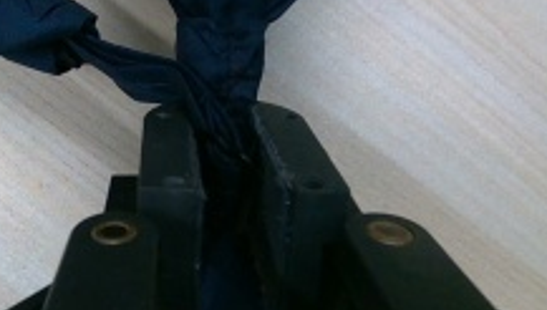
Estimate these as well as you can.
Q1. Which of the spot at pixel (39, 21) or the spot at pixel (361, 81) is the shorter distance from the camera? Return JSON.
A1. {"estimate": "spot at pixel (39, 21)"}

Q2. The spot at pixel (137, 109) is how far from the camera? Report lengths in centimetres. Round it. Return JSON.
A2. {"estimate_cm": 13}

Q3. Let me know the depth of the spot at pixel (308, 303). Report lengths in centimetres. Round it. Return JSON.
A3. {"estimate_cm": 8}

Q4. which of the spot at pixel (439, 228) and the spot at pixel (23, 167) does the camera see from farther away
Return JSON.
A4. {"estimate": "spot at pixel (439, 228)"}

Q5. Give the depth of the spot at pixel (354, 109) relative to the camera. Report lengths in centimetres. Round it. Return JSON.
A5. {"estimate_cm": 14}

